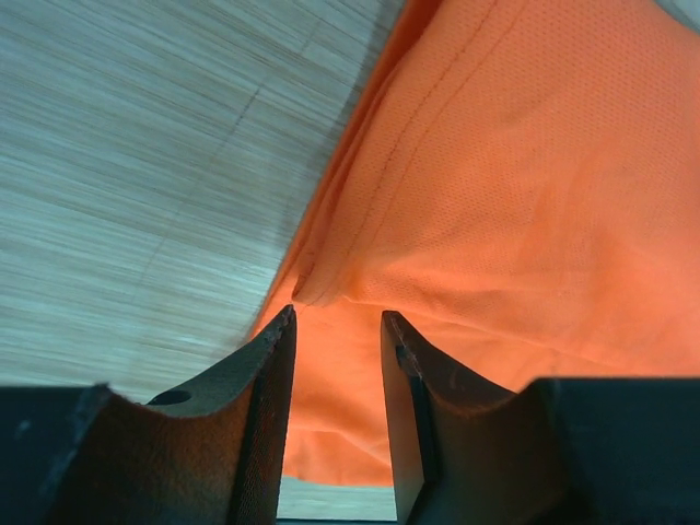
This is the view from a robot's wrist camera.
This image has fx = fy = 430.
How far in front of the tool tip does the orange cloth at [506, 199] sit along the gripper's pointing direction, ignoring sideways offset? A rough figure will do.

~36 mm.

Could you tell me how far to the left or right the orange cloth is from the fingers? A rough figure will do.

60 mm to the right.

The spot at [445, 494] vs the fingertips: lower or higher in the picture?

Lower.

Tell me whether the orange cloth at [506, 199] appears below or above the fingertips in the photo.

Above.

